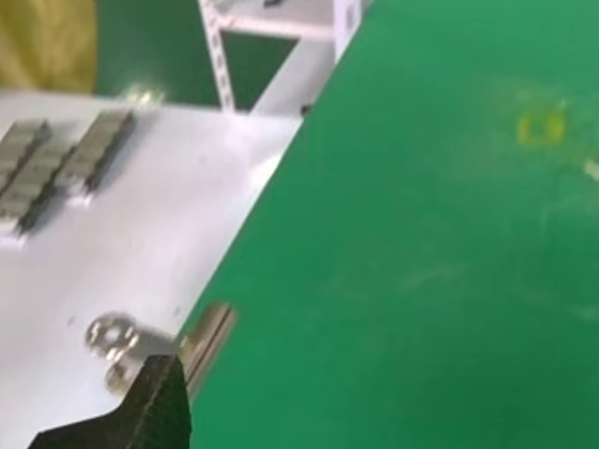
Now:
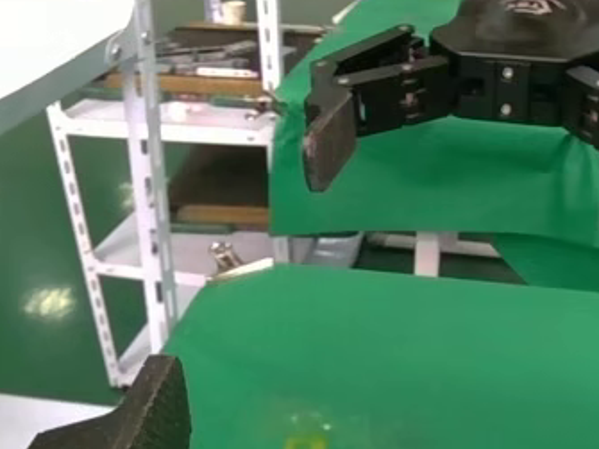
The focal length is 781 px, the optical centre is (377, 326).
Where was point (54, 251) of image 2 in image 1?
[163, 18]
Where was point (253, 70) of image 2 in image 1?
out of view
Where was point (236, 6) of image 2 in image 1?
out of view
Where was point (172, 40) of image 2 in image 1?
out of view
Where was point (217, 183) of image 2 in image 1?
out of view
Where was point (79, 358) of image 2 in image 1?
hidden
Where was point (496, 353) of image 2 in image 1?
out of view
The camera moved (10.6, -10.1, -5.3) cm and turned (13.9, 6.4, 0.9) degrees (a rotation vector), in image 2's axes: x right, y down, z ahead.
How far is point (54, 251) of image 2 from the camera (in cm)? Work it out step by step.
In image 1: (163, 18)
Lens distortion: small
With the camera's turn undone = (163, 18) rotated by (-13.9, -6.4, -0.9) degrees = (79, 218)
Parallax in y = 218 - 251 = -33 px
Pixels from centre = 218 - 326 = -108 px
Depth = (focal length * move down - pixels from centre * move ahead) / parallax = (781 * (-10.1) - (-108) * (-5.3)) / (-33) = (-7888.1 - 572.4) / (-33) = -8460.5 / (-33) = 256.4 cm
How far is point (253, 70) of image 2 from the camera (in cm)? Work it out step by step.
In image 1: out of view, so can't triangulate
Depth by eye ≈ 169.3 cm
